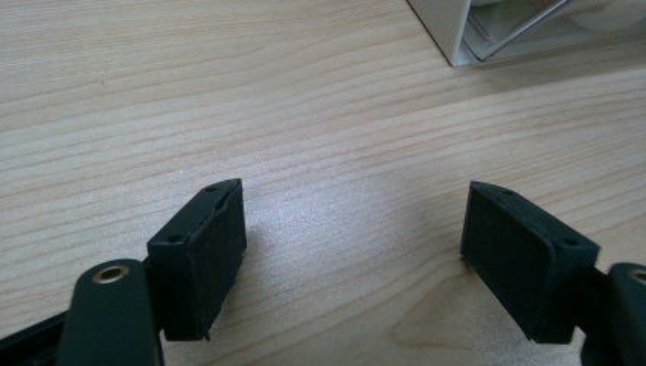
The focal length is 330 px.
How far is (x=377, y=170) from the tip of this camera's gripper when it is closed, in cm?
1.9

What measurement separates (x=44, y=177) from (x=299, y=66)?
0.107m

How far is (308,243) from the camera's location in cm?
11.0

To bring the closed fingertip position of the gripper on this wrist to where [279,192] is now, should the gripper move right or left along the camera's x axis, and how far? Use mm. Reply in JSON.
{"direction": "left", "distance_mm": 25}

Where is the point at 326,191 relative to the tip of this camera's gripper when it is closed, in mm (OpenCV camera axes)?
(-8, -5, 6)

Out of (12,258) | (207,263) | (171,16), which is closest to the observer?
(207,263)

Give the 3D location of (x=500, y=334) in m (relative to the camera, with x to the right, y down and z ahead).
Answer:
(0.053, 0.045, 0.097)

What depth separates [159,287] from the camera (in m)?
0.065

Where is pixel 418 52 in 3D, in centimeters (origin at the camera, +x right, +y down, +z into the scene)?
(4.5, -6.1, 15.5)

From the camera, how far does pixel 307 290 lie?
0.103m

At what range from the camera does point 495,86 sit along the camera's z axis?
5.73 inches

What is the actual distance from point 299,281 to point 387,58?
0.107 metres

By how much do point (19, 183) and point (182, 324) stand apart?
0.098m

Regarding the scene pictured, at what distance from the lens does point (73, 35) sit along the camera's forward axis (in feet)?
0.504

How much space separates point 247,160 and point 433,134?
0.242ft

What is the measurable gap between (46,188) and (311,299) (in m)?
0.102

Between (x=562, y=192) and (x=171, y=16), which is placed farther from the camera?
(x=171, y=16)

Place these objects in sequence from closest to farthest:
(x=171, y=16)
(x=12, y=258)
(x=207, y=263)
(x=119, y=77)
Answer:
(x=207, y=263), (x=12, y=258), (x=119, y=77), (x=171, y=16)

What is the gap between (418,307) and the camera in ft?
0.331

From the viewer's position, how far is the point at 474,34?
14.4 cm

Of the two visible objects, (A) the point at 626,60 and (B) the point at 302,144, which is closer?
(B) the point at 302,144

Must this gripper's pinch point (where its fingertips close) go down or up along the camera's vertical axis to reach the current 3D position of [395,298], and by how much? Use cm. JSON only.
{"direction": "down", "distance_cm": 2.8}

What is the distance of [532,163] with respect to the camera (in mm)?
127

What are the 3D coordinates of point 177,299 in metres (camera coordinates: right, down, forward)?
(-0.029, 0.023, 0.066)

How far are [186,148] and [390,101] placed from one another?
3.34 inches

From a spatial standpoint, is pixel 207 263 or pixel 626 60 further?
pixel 626 60

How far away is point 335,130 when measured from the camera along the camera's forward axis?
0.132 meters
